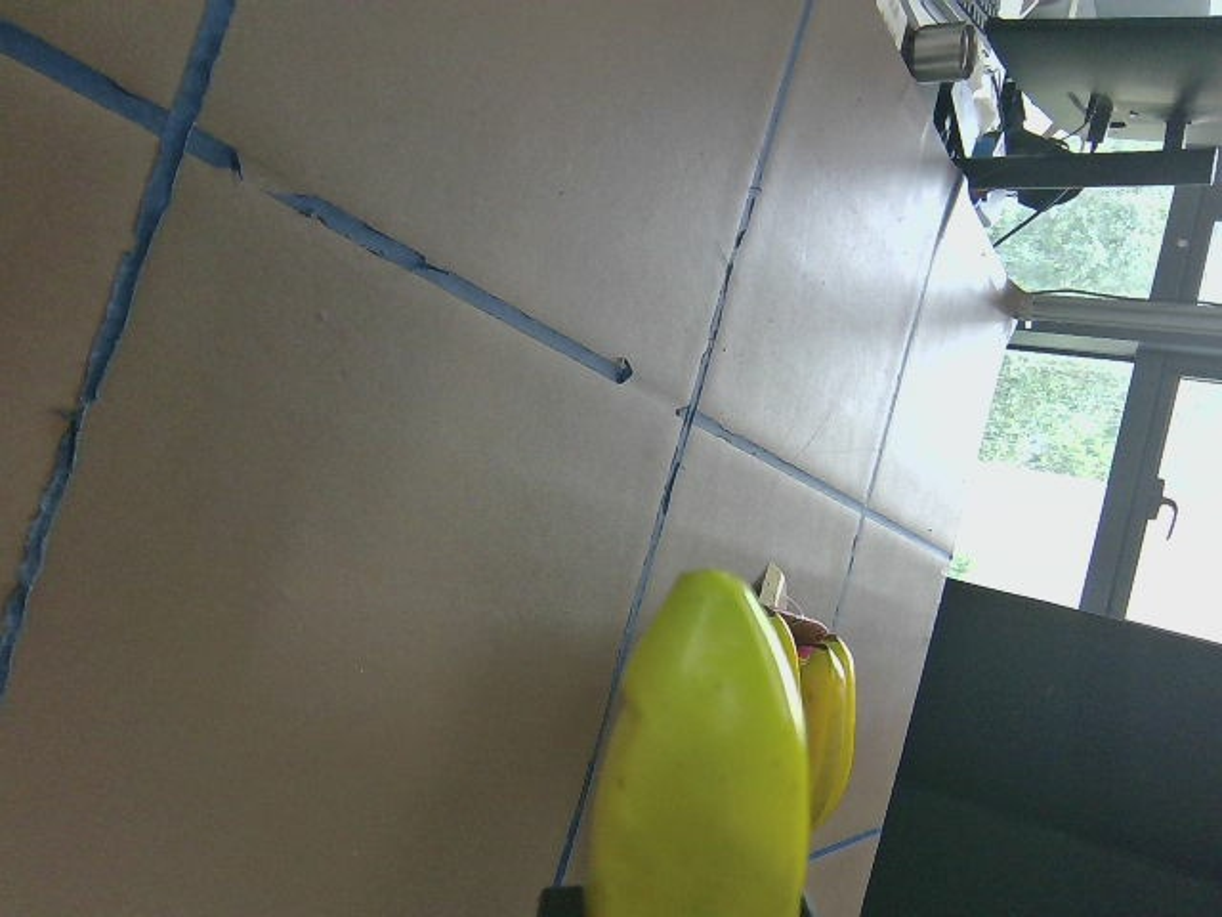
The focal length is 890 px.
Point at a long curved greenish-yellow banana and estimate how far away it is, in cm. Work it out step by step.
Location: (697, 822)
Opposite edges: (610, 744), (804, 744)
Size in pixels = 804 − 610 = 194 px
Physical size ≈ 3.0 cm
Depth = focal length × physical size / size in pixels = 890 × 3.0 / 194 = 13.8 cm
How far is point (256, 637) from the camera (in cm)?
38.8
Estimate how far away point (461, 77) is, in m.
0.422
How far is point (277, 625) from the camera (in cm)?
39.6
